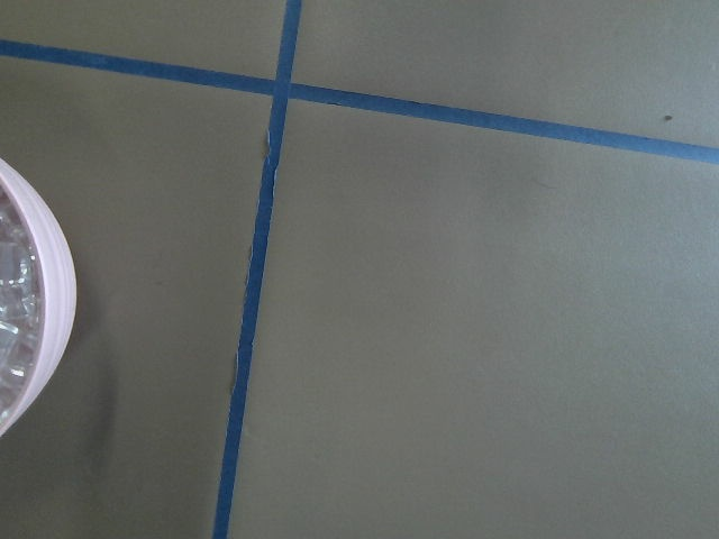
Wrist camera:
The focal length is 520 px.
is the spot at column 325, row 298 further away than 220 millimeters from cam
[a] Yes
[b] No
[a] Yes
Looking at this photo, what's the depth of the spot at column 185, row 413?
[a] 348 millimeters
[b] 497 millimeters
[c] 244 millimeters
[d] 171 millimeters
[a] 348 millimeters
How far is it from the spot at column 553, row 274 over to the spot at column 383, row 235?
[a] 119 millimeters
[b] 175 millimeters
[a] 119 millimeters
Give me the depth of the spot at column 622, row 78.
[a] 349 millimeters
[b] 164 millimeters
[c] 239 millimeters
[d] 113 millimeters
[a] 349 millimeters
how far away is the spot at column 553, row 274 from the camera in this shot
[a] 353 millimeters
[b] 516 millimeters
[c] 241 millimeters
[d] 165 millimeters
[a] 353 millimeters
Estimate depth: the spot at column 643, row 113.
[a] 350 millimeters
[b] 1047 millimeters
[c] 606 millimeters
[a] 350 millimeters
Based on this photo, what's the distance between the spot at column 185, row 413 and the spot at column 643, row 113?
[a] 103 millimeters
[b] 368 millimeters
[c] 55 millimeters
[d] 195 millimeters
[b] 368 millimeters
